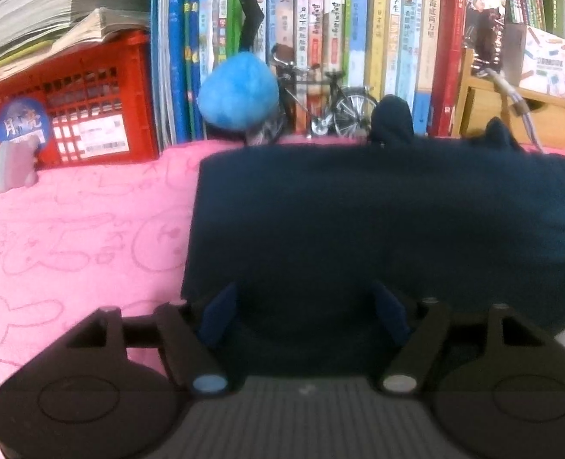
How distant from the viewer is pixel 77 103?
0.271 meters

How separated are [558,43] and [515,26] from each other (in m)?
0.076

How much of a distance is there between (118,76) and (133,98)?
0.094 feet

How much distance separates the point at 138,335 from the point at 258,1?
0.325 meters

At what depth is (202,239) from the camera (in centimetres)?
17.9

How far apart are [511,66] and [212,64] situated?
385 millimetres

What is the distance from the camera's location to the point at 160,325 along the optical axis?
0.278ft

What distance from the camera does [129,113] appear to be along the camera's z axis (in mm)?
286

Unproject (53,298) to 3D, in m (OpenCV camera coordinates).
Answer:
(-0.147, 0.046, 0.164)

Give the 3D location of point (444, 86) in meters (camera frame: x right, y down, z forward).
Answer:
(0.195, -0.173, 0.326)

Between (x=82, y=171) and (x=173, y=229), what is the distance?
0.170 meters

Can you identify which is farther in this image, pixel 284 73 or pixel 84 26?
pixel 284 73

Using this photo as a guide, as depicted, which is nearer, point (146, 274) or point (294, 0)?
point (146, 274)

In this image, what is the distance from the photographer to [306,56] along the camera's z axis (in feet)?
1.041

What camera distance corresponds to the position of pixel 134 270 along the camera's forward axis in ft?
0.616

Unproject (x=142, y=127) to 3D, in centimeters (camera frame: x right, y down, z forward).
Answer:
(-14.5, -10.2, 29.7)

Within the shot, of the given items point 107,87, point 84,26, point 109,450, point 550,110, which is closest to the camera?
point 109,450

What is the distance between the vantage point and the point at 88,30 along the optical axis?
0.174 metres

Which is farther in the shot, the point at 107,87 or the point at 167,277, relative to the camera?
the point at 107,87

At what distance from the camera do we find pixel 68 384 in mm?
53

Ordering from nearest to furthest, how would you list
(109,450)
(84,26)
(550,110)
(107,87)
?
(109,450)
(84,26)
(107,87)
(550,110)

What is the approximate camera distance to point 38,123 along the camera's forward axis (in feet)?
0.905

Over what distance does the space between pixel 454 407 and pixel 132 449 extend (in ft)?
0.196
